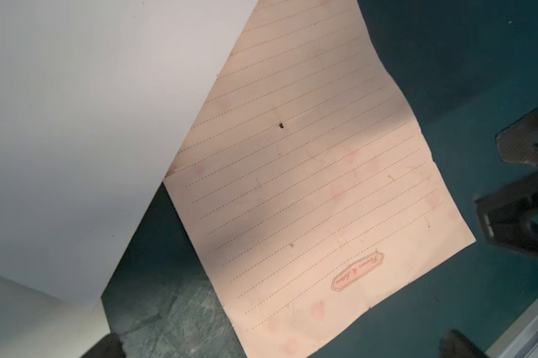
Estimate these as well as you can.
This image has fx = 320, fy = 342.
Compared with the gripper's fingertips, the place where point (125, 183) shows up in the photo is higher.
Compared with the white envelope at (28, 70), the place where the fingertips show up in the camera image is lower.
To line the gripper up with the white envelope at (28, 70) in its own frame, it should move 11 centimeters to the left and 6 centimeters up.
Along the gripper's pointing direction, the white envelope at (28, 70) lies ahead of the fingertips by 7 centimeters.
